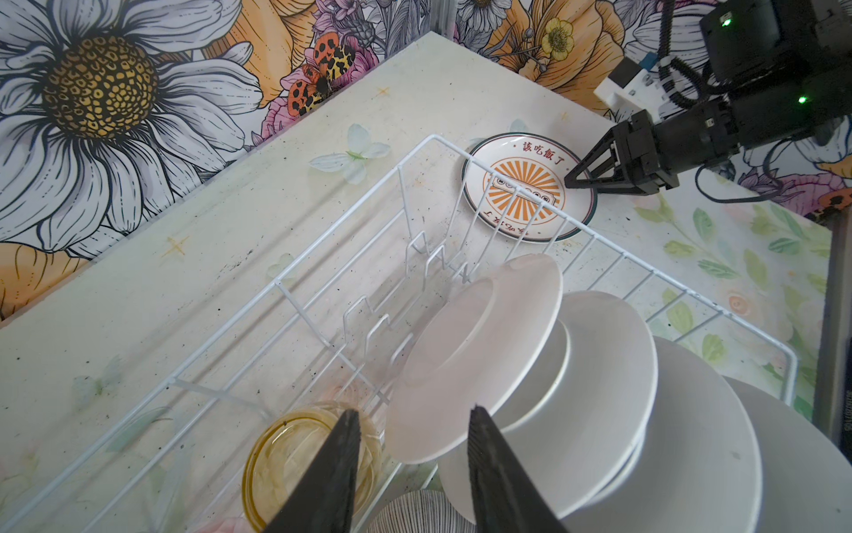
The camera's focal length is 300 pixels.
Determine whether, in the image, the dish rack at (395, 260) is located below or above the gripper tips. above
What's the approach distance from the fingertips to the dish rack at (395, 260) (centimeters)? approx. 26.3 cm
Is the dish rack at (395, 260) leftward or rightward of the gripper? left
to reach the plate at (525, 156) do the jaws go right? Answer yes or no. yes
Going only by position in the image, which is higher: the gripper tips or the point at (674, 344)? the point at (674, 344)
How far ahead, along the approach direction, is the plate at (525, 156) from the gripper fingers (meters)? approx. 0.386 m
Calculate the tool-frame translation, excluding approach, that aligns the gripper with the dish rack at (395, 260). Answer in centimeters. left: 2.1 cm; down: 7.9 cm
